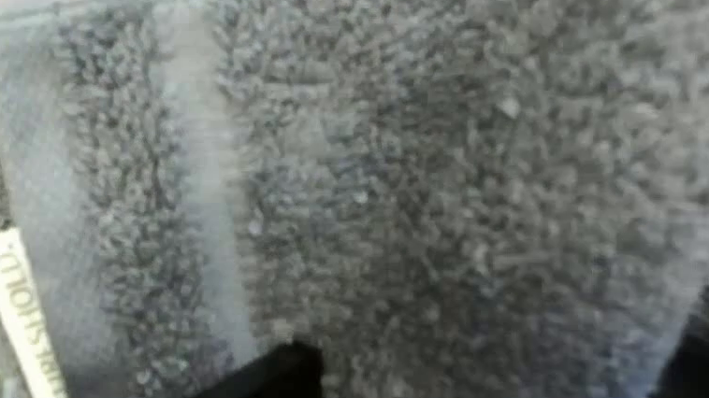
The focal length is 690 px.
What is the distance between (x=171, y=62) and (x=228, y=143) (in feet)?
0.059

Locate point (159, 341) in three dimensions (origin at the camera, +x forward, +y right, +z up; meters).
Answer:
(0.135, -0.039, -0.028)

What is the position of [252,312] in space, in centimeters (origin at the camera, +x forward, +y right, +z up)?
(13.5, -2.0, -2.3)

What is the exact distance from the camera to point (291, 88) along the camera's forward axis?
0.127 m

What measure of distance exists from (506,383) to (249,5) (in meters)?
0.081

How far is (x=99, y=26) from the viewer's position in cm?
12.5

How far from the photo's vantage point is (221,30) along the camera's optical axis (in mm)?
126

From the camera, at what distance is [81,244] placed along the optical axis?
0.429 ft

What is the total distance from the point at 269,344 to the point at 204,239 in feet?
0.080

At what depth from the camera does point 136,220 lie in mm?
130

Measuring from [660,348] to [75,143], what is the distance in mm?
109

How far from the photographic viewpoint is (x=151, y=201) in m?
0.130

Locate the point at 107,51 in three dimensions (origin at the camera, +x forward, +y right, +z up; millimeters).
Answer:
(125, -45, 27)

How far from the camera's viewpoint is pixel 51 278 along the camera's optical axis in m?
0.131

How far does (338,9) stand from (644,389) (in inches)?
3.16

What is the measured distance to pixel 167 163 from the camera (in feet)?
0.425

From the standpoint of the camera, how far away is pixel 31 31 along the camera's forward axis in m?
0.123
